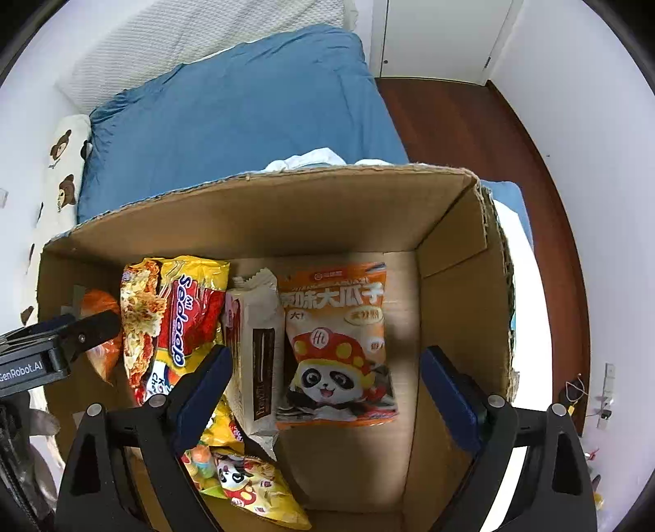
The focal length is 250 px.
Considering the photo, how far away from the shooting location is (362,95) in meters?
0.608

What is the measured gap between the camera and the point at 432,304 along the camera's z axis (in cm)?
15.4

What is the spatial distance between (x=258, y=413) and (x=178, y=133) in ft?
3.097

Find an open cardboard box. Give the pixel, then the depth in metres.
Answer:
(254, 213), 0.115 metres

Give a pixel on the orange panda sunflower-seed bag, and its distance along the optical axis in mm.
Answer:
[334, 340], 150 mm

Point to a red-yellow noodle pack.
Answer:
(172, 319)

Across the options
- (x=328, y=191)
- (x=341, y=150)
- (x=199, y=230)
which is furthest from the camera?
(x=341, y=150)

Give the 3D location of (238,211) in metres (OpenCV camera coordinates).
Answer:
(-0.042, -0.032, 0.112)

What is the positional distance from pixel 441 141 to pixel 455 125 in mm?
209

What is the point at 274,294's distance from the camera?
139 millimetres

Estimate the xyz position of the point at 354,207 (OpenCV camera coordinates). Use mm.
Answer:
(12, -32, 113)

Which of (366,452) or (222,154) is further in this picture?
(222,154)

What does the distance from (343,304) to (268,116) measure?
2.343 ft

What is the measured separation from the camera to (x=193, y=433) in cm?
6.5

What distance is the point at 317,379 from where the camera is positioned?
0.482ft

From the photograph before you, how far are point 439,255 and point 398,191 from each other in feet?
0.189

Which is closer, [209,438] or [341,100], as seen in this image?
[209,438]

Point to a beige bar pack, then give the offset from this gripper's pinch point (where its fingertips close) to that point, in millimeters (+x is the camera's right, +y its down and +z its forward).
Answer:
(254, 352), offset (-42, 6, 5)

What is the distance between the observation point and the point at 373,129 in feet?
1.909

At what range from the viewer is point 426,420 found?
148 mm

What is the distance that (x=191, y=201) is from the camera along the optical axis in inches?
3.87
